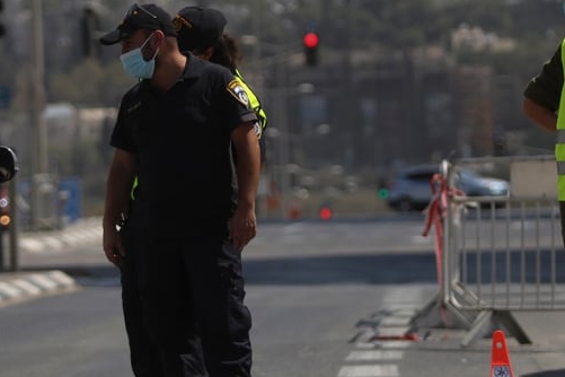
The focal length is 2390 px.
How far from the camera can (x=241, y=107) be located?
9799 mm

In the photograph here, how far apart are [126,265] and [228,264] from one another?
668 mm

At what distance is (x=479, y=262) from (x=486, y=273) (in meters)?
1.01

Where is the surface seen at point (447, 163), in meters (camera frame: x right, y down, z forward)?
(1.23, -0.19, 17.90)

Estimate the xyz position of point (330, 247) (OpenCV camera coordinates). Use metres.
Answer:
(0.95, 1.16, 47.06)

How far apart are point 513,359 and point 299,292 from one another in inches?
482

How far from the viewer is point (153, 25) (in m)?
9.78

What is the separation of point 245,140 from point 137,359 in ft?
3.84

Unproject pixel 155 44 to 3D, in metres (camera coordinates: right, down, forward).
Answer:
(-0.52, -0.59, 9.79)

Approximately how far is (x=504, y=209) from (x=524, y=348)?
1.71m

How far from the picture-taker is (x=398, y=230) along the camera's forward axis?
5857cm

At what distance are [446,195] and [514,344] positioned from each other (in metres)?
1.37

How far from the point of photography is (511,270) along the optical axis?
1874 cm

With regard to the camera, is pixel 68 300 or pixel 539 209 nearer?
pixel 539 209

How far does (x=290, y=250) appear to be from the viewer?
46.6 m

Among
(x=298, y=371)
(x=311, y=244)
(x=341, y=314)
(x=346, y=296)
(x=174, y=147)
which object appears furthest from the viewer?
(x=311, y=244)

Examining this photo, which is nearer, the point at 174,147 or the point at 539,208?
the point at 174,147

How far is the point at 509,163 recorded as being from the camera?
17929mm

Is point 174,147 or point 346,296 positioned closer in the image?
point 174,147

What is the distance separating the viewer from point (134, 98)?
989cm

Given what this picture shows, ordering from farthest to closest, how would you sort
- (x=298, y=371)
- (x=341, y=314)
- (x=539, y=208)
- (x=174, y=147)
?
(x=341, y=314), (x=539, y=208), (x=298, y=371), (x=174, y=147)

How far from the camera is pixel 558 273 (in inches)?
987

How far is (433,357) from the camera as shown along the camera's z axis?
16.1 metres
